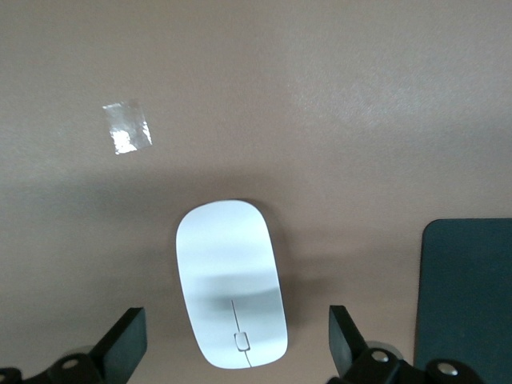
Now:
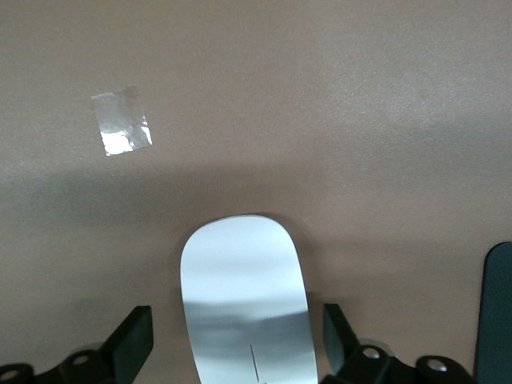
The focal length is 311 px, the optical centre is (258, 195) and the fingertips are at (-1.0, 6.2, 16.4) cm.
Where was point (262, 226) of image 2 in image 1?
[241, 210]
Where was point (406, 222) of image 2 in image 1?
[357, 205]
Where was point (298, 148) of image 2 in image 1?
[269, 146]
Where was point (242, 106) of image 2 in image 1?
[223, 112]
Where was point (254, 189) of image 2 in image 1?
[234, 179]
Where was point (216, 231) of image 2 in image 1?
[204, 214]
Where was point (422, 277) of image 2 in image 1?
[372, 250]
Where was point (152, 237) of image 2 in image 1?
[153, 219]
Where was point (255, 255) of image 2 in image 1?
[236, 232]
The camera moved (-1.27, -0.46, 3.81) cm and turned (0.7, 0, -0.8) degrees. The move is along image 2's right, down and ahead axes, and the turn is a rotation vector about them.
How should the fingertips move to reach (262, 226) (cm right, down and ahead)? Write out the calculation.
In image 1: (241, 210)
Lens distortion: small
Corrected for the turn = (241, 210) rotated by (-0.7, 0, 0.8) degrees = (241, 214)
Shift in x = 241 - 262 = -21 px
Pixels from centre = 241 - 258 = -17 px
Depth = (focal length * move right - pixels from centre * move ahead) / shift = (311 * (-1.27) - (-17) * 3.81) / (-21) = (-394.97 - (-64.77)) / (-21) = -330.2 / (-21) = 15.7 cm
Right of the camera = (x - centre x) * depth / focal length = (262 - 258) * 15.7 / 311 = 0.2 cm
Down from the camera = (y - centre y) * depth / focal length = (226 - 195) * 15.7 / 311 = 1.6 cm
From the fingertips = (right, down, depth) - fingertips = (0.2, 1.6, 15.7) - (-1.0, 6.2, 16.4) = (1.2, -4.6, -0.7) cm
Is that point where the fingertips would close? no
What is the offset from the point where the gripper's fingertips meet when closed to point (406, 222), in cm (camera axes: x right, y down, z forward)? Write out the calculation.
In image 1: (357, 205)
Lens distortion: small
Corrected for the turn = (357, 205) rotated by (-0.7, 0, 0.8) degrees = (357, 210)
Shift in x = 357 - 406 = -49 px
Pixels from centre = 357 - 258 = 99 px
Depth = (focal length * move right - pixels from centre * move ahead) / shift = (311 * (-1.27) - 99 * 3.81) / (-49) = (-394.97 - 377.19) / (-49) = -772.16 / (-49) = 15.8 cm
Right of the camera = (x - centre x) * depth / focal length = (406 - 258) * 15.8 / 311 = 7.5 cm
Down from the camera = (y - centre y) * depth / focal length = (222 - 195) * 15.8 / 311 = 1.4 cm
From the fingertips = (right, down, depth) - fingertips = (7.5, 1.4, 15.8) - (-1.0, 6.2, 16.4) = (8.5, -4.8, -0.6) cm
Is that point where the fingertips would close? no
